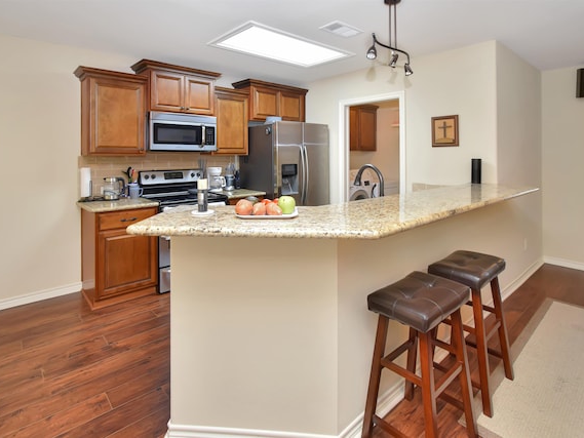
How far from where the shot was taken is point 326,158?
4.75m

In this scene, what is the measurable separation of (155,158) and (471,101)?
128 inches

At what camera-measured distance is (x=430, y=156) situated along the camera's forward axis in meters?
3.79

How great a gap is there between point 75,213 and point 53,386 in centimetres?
195

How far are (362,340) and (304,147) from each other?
10.1 ft

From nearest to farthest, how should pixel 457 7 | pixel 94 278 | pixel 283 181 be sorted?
pixel 457 7
pixel 94 278
pixel 283 181

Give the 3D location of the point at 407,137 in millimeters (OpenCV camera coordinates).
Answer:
(1218, -853, 3915)

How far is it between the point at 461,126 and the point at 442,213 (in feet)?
7.47

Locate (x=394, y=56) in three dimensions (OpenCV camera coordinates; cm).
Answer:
(76, -120, 275)

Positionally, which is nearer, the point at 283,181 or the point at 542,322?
the point at 542,322

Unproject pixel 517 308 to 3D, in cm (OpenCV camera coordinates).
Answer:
(200, 79, 333)

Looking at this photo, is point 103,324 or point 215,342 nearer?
point 215,342

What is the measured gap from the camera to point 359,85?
4.33 m

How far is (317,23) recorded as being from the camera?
112 inches

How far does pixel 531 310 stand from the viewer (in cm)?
327

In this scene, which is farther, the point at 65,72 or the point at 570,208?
the point at 570,208

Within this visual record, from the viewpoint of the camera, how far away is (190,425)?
165 cm

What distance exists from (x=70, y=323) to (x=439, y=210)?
2.88m

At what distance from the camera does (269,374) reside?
1596 millimetres

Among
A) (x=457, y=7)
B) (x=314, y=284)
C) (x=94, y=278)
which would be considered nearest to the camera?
(x=314, y=284)

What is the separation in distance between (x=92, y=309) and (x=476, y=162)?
3655 millimetres

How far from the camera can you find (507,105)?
354cm

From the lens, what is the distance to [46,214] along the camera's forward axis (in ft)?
11.1
